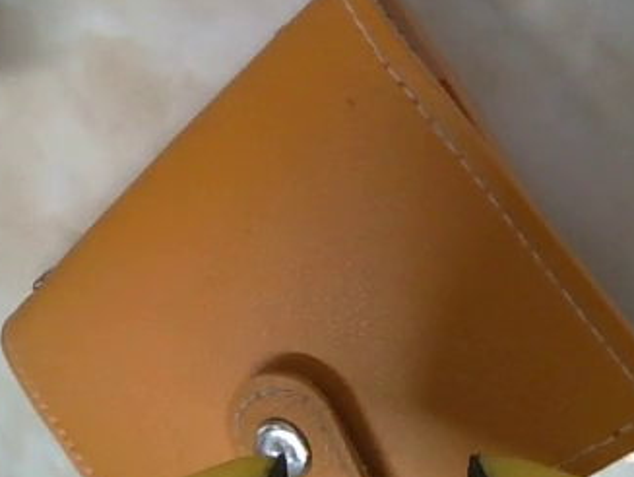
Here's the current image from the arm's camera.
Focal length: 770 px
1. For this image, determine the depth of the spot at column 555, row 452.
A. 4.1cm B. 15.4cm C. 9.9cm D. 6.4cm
C. 9.9cm
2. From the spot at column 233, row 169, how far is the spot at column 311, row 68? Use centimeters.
2.0cm
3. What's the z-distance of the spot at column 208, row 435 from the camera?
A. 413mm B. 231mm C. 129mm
C. 129mm
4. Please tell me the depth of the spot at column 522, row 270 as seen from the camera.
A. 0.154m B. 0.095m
B. 0.095m
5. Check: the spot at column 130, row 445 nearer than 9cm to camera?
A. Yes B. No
B. No
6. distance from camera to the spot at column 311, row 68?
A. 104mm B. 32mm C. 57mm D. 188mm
A. 104mm
